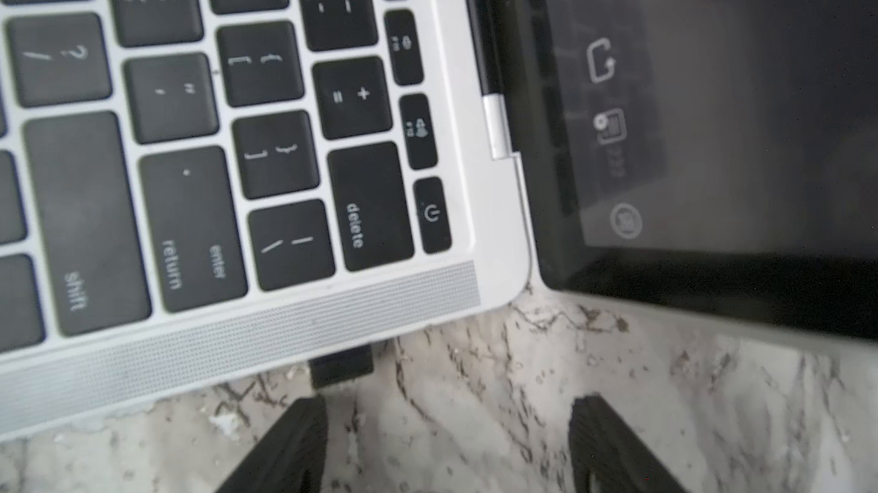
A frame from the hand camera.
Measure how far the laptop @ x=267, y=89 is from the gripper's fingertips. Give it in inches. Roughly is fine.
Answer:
3
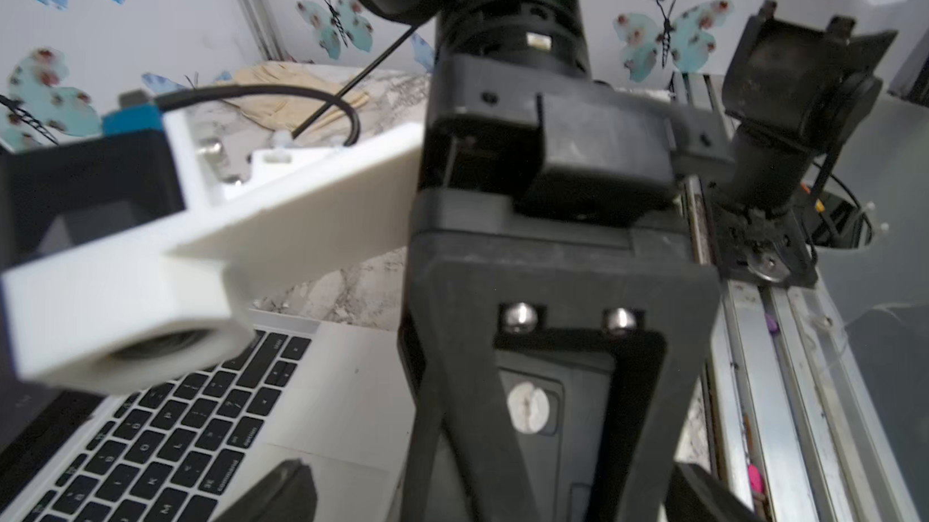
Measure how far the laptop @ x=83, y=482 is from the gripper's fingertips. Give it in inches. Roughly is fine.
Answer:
11
